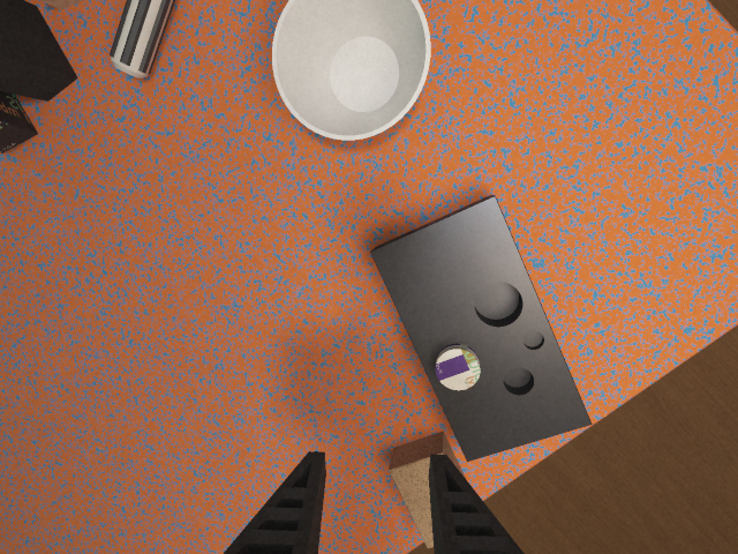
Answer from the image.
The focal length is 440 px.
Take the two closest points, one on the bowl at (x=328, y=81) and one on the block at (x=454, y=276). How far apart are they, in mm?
60
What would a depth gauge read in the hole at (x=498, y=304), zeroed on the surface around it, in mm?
16
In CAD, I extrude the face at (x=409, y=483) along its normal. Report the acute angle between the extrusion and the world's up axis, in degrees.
0
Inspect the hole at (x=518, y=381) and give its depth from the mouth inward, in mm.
11
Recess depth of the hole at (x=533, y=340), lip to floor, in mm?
5
